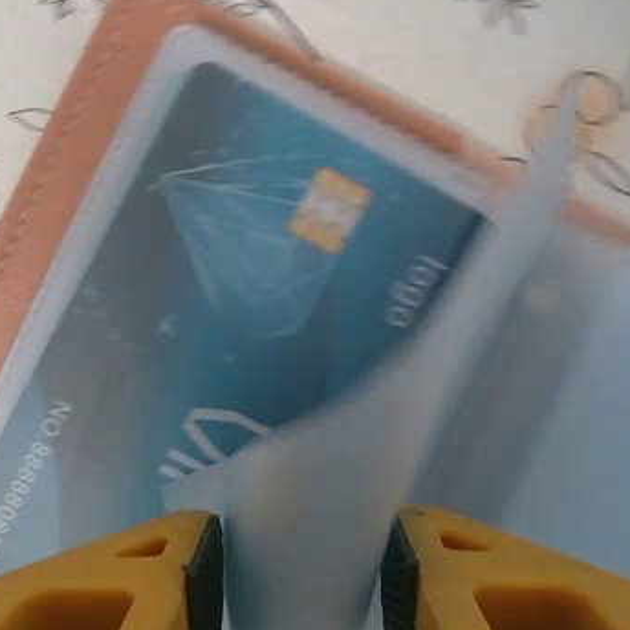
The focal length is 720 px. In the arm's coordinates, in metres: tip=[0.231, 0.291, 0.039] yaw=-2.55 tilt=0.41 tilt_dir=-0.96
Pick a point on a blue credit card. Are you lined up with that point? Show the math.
Blue credit card: at (244, 286)
Where the gripper would land: (303, 545)
Offset right in the picture ≈ -0.009 m
Offset up in the picture ≈ 0.033 m
Picture right, in the arm's axes = (cos(yaw), sin(yaw)) = (cos(-2.55), sin(-2.55)) = (-0.830, -0.558)
Picture up, in the arm's axes = (-sin(yaw), cos(yaw)) = (0.558, -0.830)
Move = offset right × picture right + offset up × picture up = -0.009 × (-0.830, -0.558) + 0.033 × (0.558, -0.830) = (0.026, -0.022) m
Target = tip + move = (0.231, 0.291) + (0.026, -0.022) = (0.257, 0.269) m
Distance to move = √(0.026² + (-0.022)²) = 0.034 m
Lined up (within 0.02 m)? 0.034 ≥ 0.02, so no
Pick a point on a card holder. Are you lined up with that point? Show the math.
Card holder: at (19, 286)
Where the gripper would land: (303, 545)
Offset right in the picture ≈ -0.046 m
Offset up in the picture ≈ 0.033 m
Picture right, in the arm's axes = (cos(yaw), sin(yaw)) = (cos(-2.55), sin(-2.55)) = (-0.830, -0.558)
Picture up, in the arm's axes = (-sin(yaw), cos(yaw)) = (0.558, -0.830)
Move = offset right × picture right + offset up × picture up = -0.046 × (-0.830, -0.558) + 0.033 × (0.558, -0.830) = (0.057, -0.002) m
Target = tip + move = (0.231, 0.291) + (0.057, -0.002) = (0.288, 0.289) m
Distance to move = √(0.057² + (-0.002)²) = 0.057 m
Lined up (within 0.02 m)? 0.057 ≥ 0.02, so no
